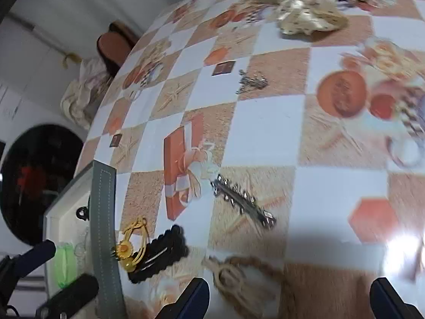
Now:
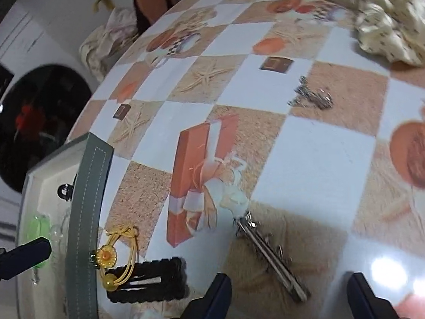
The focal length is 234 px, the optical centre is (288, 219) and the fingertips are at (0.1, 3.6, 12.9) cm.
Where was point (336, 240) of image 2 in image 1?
[287, 174]
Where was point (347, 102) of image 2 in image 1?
[278, 77]
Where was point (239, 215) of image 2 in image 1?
[214, 179]
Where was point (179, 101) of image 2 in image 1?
[158, 118]
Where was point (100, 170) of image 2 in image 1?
[108, 187]
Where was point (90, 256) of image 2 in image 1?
[111, 252]
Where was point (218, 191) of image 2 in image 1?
[198, 169]
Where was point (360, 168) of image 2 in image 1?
[296, 119]
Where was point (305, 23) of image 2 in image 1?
[241, 28]
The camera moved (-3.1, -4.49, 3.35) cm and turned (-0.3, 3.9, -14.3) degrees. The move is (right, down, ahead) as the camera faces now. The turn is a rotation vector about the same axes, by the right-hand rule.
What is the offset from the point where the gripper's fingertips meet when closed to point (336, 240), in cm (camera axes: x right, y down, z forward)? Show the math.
Same point in image 1: (287, 174)
Lens distortion: small
Without the rotation = (287, 174) rotated by (0.3, -3.9, 14.3) degrees = (283, 172)
Shift in y = 172 - 240 = -68 px
Pixels from centre = 172 - 219 = -47 px
Depth = (focal length * move down - pixels from centre * move ahead) / shift = (234 * (-4.49) - (-47) * 3.35) / (-68) = (-1050.66 - (-157.45)) / (-68) = -893.21 / (-68) = 13.1 cm
Right of the camera = (x - centre x) * depth / focal length = (336 - 288) * 13.1 / 234 = 2.7 cm
Down from the camera = (y - centre y) * depth / focal length = (240 - 219) * 13.1 / 234 = 1.2 cm
From the fingertips = (right, down, depth) - fingertips = (2.7, 1.2, 13.1) - (0.1, 3.6, 12.9) = (2.6, -2.4, 0.2) cm
Is that point where the fingertips would close? no
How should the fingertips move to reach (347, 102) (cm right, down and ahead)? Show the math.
Same point in image 1: (278, 77)
Lens distortion: significant, but it mostly cancels in the depth
Without the rotation = (278, 77) rotated by (0.3, -3.9, 14.3) degrees = (298, 75)
Shift in x = 298 - 347 = -49 px
Pixels from centre = 298 - 288 = 10 px
Depth = (focal length * move right - pixels from centre * move ahead) / shift = (234 * (-3.1) - 10 * 3.35) / (-49) = (-725.4 - 33.5) / (-49) = -758.9 / (-49) = 15.5 cm
Right of the camera ~ 4.4 cm
Down from the camera ~ -8.7 cm
From the fingertips = (right, down, depth) - fingertips = (4.4, -8.7, 15.5) - (0.1, 3.6, 12.9) = (4.3, -12.3, 2.6) cm
Is that point where the fingertips would close? no
